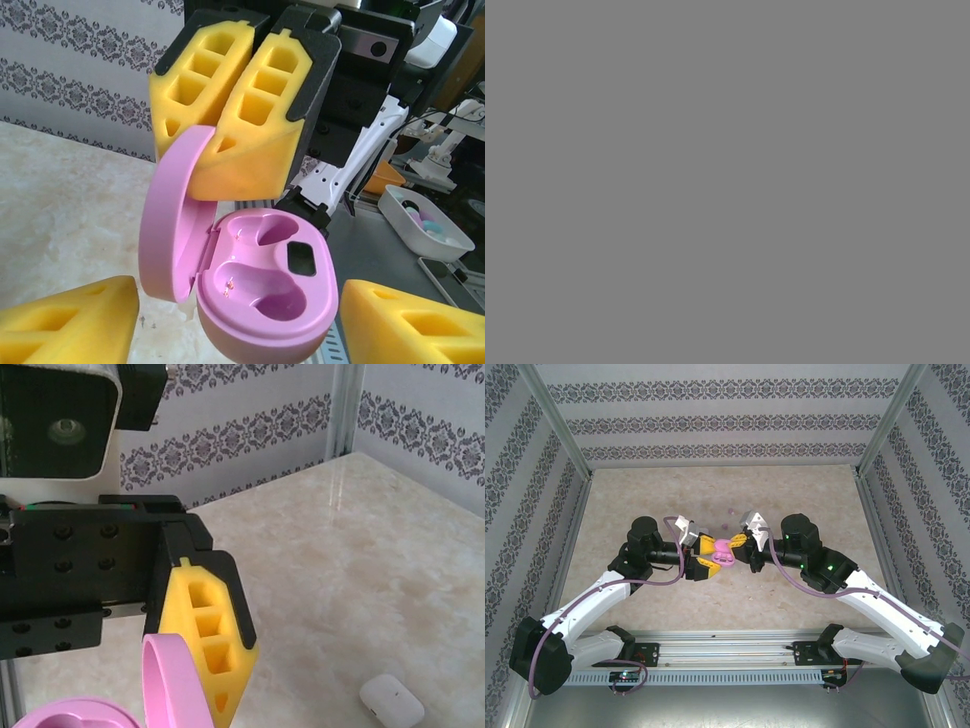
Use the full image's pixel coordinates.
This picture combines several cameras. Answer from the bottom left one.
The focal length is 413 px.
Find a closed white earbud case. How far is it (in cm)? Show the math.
Pixel: (391, 702)
Endpoints: (376, 719), (406, 688)
Size in pixels = √((406 - 376)² + (719 - 688)²) = 43 px
Real size ≈ 4.5 cm
Depth = focal length × real size / size in pixels = 413 × 4.5 / 43 = 43.2 cm
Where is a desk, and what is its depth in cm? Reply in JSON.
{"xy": [379, 589], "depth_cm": 54.8}
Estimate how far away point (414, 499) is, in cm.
68.6
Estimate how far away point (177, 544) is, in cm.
15.1
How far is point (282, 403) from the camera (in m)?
0.76
